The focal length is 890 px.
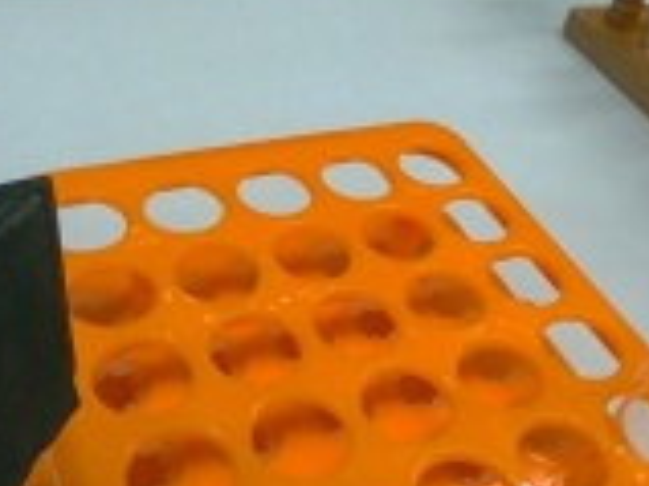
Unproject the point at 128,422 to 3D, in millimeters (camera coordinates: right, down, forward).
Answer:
(-34, 31, 164)

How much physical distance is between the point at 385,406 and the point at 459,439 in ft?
0.057

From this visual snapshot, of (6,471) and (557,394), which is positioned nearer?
(6,471)

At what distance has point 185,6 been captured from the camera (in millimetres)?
377

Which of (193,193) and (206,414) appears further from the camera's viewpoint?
(193,193)

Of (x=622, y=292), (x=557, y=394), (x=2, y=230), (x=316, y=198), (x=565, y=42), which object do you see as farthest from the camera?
(x=565, y=42)

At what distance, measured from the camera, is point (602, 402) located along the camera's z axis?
0.596 feet

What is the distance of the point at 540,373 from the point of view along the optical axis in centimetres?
18.5

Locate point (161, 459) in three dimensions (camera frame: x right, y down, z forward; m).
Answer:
(-0.028, 0.038, 0.163)

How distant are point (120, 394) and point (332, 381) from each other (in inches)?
1.58

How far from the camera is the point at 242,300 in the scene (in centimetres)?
19.0

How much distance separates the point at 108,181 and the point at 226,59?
0.497 ft

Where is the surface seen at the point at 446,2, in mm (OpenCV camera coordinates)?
(60, -116, 418)

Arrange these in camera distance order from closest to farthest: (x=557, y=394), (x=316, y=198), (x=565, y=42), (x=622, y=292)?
(x=557, y=394) → (x=316, y=198) → (x=622, y=292) → (x=565, y=42)

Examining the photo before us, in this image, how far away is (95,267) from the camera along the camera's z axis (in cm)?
19.1

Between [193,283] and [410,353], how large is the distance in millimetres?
50

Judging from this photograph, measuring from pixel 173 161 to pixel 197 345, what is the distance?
58 mm

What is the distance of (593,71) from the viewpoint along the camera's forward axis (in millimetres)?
390

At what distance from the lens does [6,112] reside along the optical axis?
30.6cm

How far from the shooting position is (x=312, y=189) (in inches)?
8.70

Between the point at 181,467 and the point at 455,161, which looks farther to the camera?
the point at 455,161

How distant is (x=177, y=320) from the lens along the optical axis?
0.183 metres
